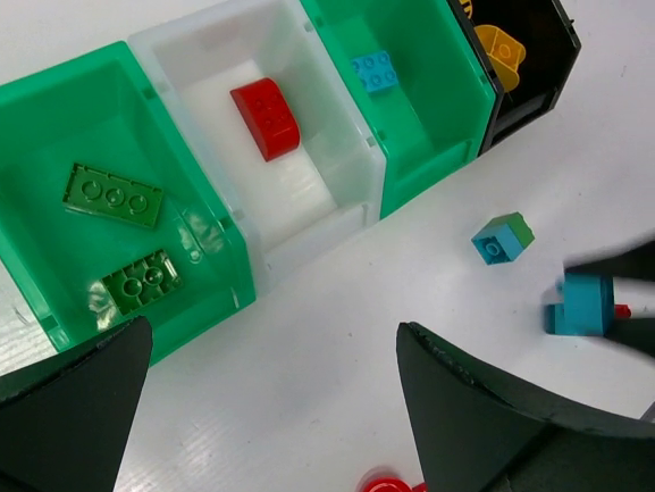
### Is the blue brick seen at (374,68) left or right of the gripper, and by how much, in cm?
Right 7.5 centimeters

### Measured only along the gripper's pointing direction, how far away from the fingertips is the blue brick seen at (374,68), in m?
Roughly 0.302 meters

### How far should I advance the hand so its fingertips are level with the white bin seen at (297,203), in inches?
Roughly 8.0 inches

